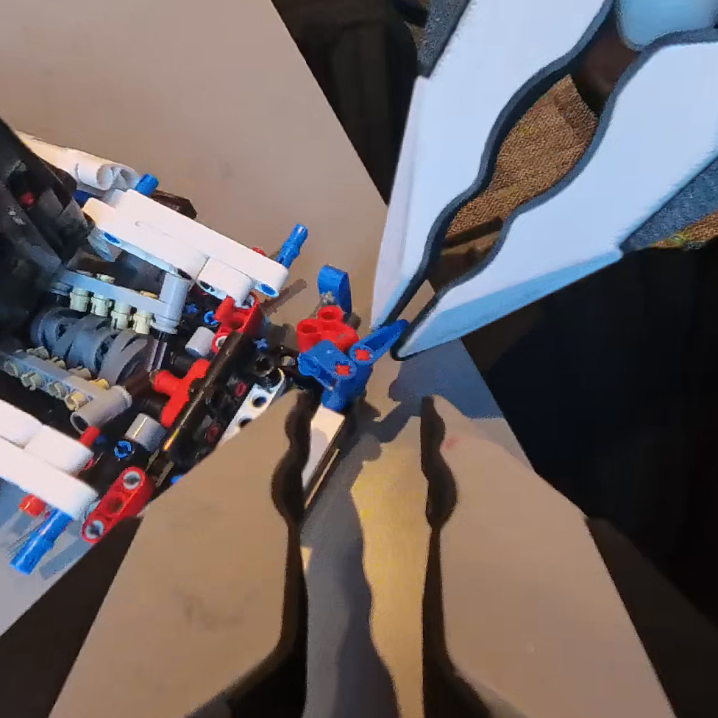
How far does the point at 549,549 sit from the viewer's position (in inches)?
3.31

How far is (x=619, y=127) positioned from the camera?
137 millimetres

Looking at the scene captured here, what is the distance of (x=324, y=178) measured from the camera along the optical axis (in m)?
0.251

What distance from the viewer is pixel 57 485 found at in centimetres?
14.1

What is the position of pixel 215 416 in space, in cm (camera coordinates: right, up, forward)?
(-4.1, -1.8, 17.0)

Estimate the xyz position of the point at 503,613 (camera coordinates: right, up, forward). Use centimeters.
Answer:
(1.9, -3.4, 7.3)

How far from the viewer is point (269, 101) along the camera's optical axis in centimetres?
27.6

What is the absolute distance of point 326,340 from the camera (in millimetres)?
168

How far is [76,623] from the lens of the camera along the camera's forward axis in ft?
0.237

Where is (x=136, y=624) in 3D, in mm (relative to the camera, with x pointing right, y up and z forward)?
(-29, -35, 72)

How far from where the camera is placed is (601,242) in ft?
0.470

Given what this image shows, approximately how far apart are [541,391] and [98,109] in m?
0.235

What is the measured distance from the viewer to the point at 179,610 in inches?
2.92
